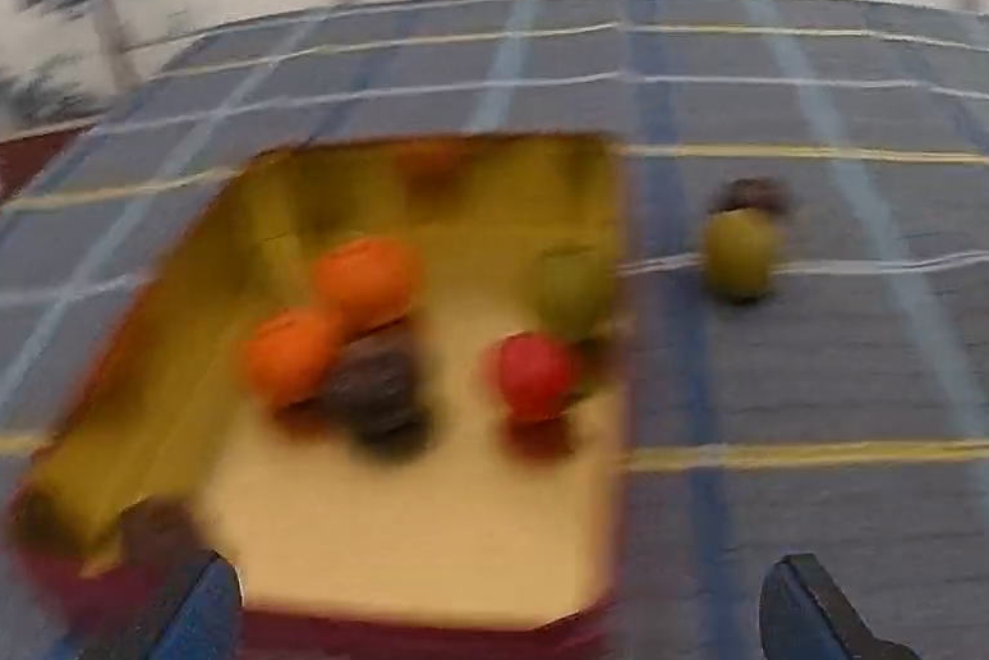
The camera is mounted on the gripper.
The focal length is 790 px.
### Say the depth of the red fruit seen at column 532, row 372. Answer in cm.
Roughly 26.3 centimetres from the viewpoint.

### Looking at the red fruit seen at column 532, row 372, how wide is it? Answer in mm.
Just about 28 millimetres.

